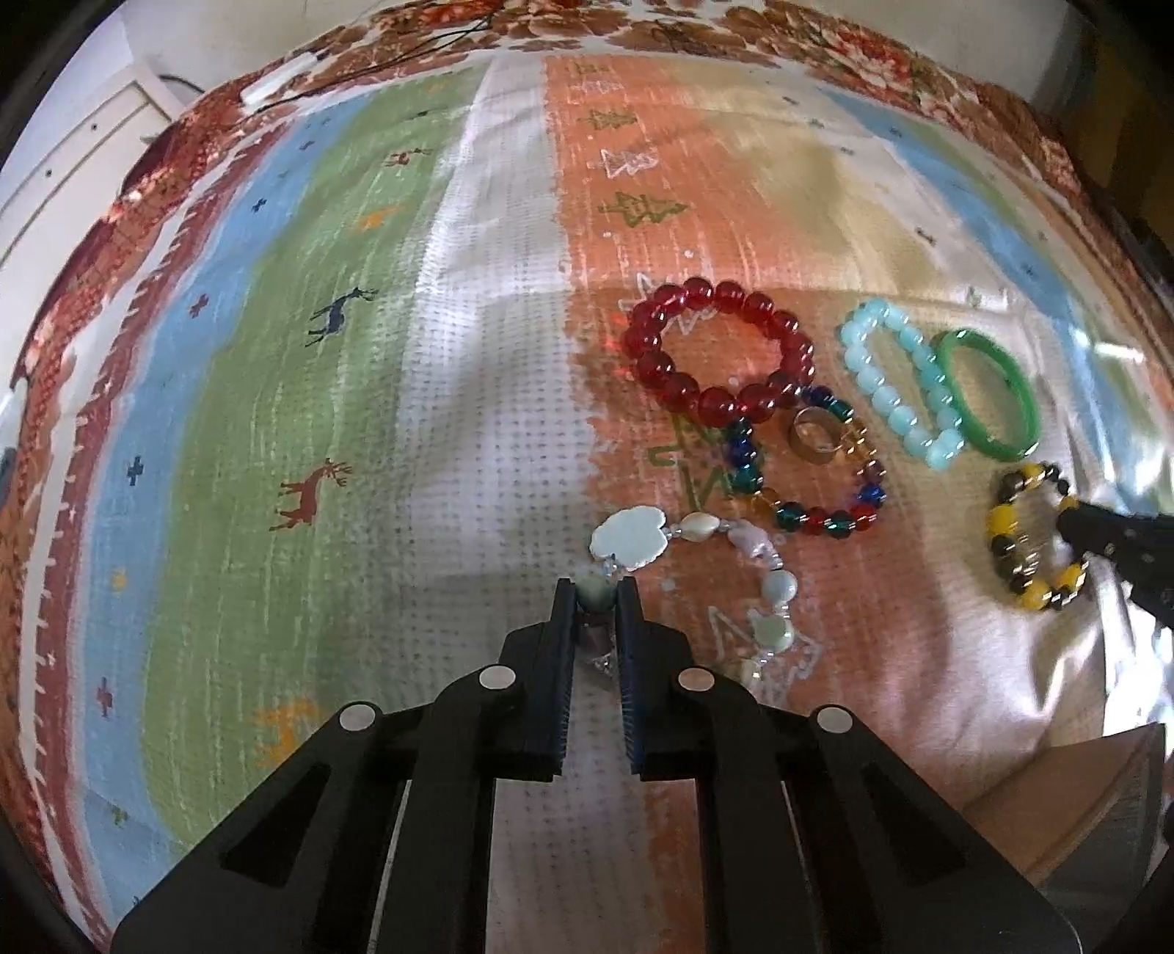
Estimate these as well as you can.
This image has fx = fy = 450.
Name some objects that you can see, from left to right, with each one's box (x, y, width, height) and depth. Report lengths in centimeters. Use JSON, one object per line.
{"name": "multicolored bead bracelet", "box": [576, 506, 222, 152], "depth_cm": 12.8}
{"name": "red bead bracelet", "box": [622, 277, 192, 151], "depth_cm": 14.5}
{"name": "multicolored bead bracelet", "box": [725, 385, 161, 154], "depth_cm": 15.0}
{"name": "gold ring", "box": [788, 407, 57, 58], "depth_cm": 15.1}
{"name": "multicolored bead bracelet", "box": [840, 299, 125, 171], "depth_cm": 14.5}

